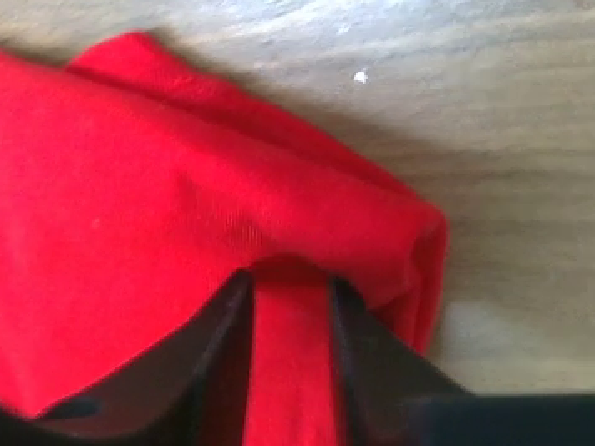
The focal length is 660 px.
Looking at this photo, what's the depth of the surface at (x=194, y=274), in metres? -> 0.161 m
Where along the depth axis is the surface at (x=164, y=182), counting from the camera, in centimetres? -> 15.3 cm
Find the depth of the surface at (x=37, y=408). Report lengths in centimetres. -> 20.3 cm
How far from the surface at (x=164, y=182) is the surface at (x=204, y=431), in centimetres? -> 7.1 cm
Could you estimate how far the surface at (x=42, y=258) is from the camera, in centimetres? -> 17.9 cm
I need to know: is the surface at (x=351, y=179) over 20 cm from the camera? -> nope
